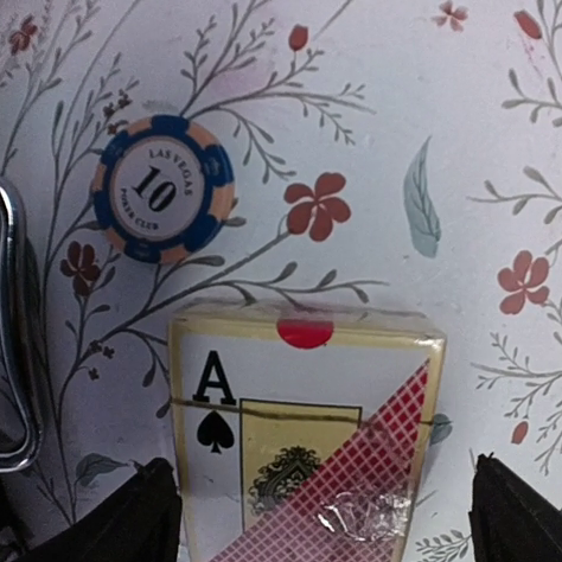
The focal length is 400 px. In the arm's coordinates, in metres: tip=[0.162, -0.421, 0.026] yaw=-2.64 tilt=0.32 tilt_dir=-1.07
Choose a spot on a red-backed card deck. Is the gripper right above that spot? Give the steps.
Red-backed card deck: pixel (305, 409)
Going straight down, the gripper lands at: (324, 483)
Offset right in the image: about -0.004 m
Offset up in the image: about 0.022 m
Image right, in the arm's axes = (cos(yaw), sin(yaw)) = (cos(-2.64), sin(-2.64)) = (-0.877, -0.481)
Image up, in the arm's axes = (-sin(yaw), cos(yaw)) = (0.481, -0.877)
Move = offset right * image right + offset up * image up = -0.004 * (-0.877, -0.481) + 0.022 * (0.481, -0.877) = (0.014, -0.017) m
Goal = tip + move = (0.162, -0.421) + (0.014, -0.017) = (0.176, -0.438) m
Distance to move = sqrt(0.014^2 + (-0.017)^2) = 0.022 m
Lined up (within 0.02 m)? 0.022 >= 0.02, so no
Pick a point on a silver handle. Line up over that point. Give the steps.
Silver handle: pixel (14, 308)
Going straight down, the gripper lands at: (324, 483)
Offset right in the image: about -0.098 m
Offset up in the image: about 0.041 m
Image right, in the arm's axes = (cos(yaw), sin(yaw)) = (cos(-2.64), sin(-2.64)) = (-0.877, -0.481)
Image up, in the arm's axes = (-sin(yaw), cos(yaw)) = (0.481, -0.877)
Move = offset right * image right + offset up * image up = -0.098 * (-0.877, -0.481) + 0.041 * (0.481, -0.877) = (0.106, 0.011) m
Goal = tip + move = (0.162, -0.421) + (0.106, 0.011) = (0.268, -0.410) m
Distance to move = sqrt(0.106^2 + 0.011^2) = 0.107 m
Lined up before moving (within 0.02 m)? 0.107 >= 0.02, so no
